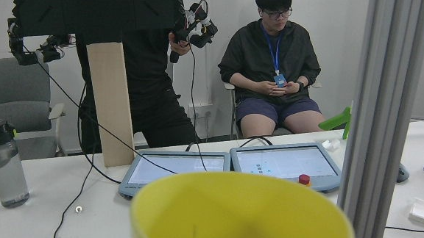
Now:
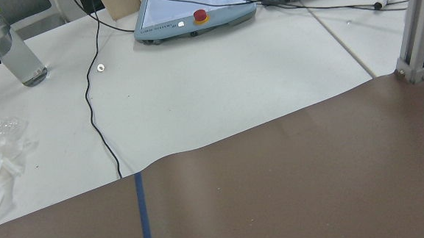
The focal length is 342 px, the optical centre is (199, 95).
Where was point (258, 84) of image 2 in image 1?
out of view
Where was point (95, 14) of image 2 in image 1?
[91, 156]
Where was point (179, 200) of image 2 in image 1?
out of view
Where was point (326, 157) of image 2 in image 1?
out of view
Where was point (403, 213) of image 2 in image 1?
out of view
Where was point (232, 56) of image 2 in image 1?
hidden
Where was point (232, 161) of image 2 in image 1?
out of view
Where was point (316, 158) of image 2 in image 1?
out of view
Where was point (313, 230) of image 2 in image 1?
out of view
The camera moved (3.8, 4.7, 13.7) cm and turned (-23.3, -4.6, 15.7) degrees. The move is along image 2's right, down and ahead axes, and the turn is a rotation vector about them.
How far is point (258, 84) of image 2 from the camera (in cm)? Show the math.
Match in image 1: out of view, so can't triangulate
Estimated depth ≈ 60.7 cm
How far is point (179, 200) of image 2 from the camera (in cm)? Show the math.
Match in image 1: out of view, so can't triangulate
Estimated depth ≈ 43.0 cm
